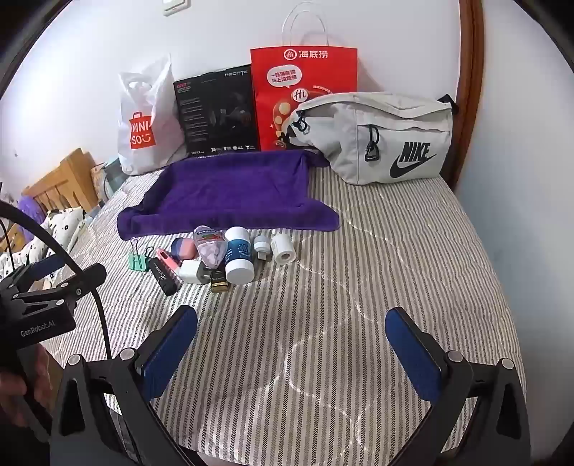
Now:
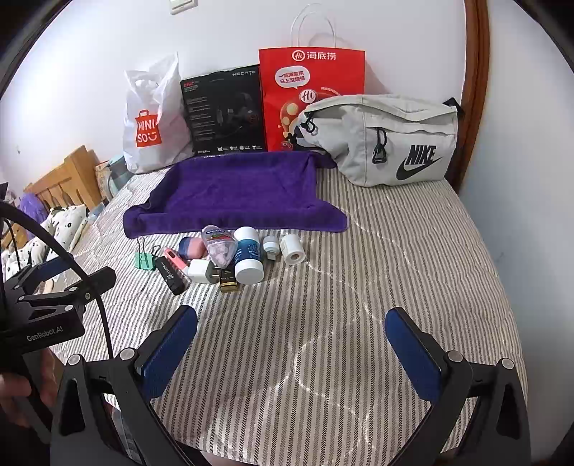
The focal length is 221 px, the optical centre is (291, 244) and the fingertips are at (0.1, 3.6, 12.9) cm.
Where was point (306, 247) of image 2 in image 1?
[297, 247]
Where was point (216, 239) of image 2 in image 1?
[207, 239]
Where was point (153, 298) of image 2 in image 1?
[146, 299]
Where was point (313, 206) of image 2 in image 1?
[305, 205]
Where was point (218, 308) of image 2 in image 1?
[209, 308]
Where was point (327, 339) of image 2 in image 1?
[318, 339]
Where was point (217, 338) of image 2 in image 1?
[208, 338]
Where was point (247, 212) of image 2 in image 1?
[239, 212]
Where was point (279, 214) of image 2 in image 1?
[271, 214]
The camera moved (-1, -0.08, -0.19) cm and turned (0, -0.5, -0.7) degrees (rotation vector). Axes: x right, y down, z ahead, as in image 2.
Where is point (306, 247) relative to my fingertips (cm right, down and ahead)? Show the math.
Same point in image 1: (297, 247)
Lens distortion: small
Corrected for the turn = (297, 247) rotated by (0, 0.5, 0.7) degrees = (299, 247)
Disparity in x = 299 − 306 = -7 px, too small to triangulate
Depth ≈ 31.6 cm
Right of the camera = (x − centre x) × depth ÷ focal length = (306 − 291) × 31.6 ÷ 221 = 2.1 cm
Down from the camera = (y − centre y) × depth ÷ focal length = (247 − 244) × 31.6 ÷ 221 = 0.4 cm
Offset = (right, down, depth) − fingertips = (2.1, 0.4, 31.6) − (0.1, 3.6, 12.9) = (2.0, -3.2, 18.7) cm
Between the fingers? no
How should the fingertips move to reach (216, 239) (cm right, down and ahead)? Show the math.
Same point in image 1: (207, 239)
Lens distortion: small
Corrected for the turn = (207, 239) rotated by (0, 0.5, 0.7) degrees = (209, 238)
Disparity in x = 209 − 216 = -7 px, too small to triangulate
Depth ≈ 26.8 cm
Right of the camera ≈ -9.5 cm
Down from the camera ≈ -0.6 cm
Offset = (right, down, depth) − fingertips = (-9.5, -0.6, 26.8) − (0.1, 3.6, 12.9) = (-9.6, -4.2, 13.9) cm
Between the fingers? no
